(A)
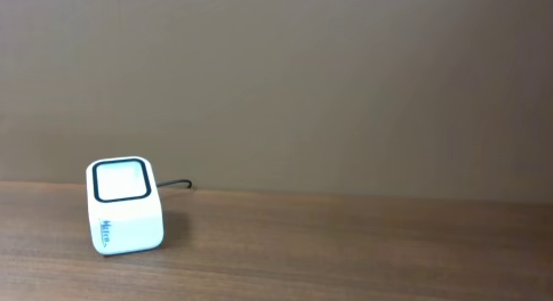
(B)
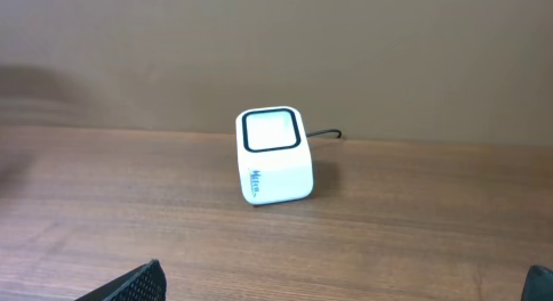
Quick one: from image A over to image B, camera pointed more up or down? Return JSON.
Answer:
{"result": "down"}
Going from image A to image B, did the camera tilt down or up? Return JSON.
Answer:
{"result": "down"}
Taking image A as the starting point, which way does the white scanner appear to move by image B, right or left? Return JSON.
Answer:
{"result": "right"}
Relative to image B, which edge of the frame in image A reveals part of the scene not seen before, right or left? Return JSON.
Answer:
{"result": "right"}
